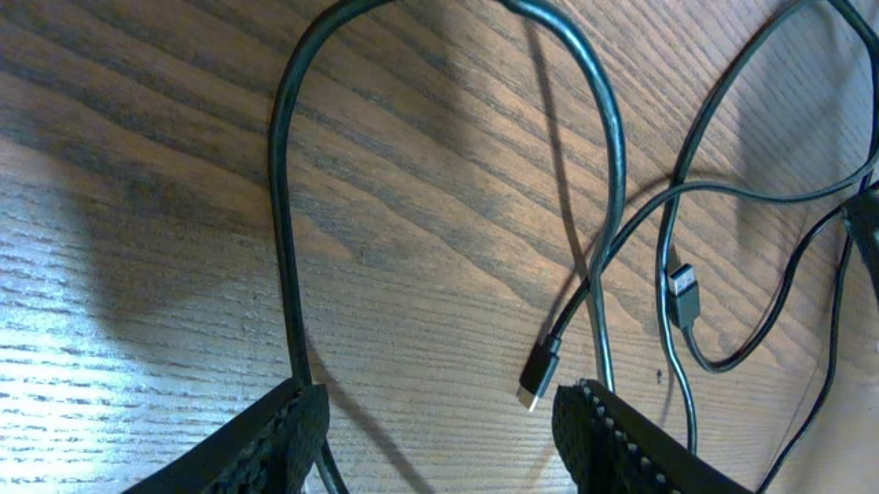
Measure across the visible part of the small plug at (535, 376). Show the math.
True size: about 3.3 cm
Edges: (524, 405), (553, 336)
Size in the image = sqrt((553 - 524)^2 + (405 - 336)^2) = 75 px
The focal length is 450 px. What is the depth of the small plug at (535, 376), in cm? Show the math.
Distance = focal length * true size / size in the image = 450 * 3.3 / 75 = 19.8 cm
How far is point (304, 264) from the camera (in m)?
0.13
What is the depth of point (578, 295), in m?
0.19
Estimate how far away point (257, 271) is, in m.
0.12
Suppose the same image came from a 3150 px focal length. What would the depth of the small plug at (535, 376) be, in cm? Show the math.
Distance = focal length * true size / size in the image = 3150 * 3.3 / 75 = 138.6 cm
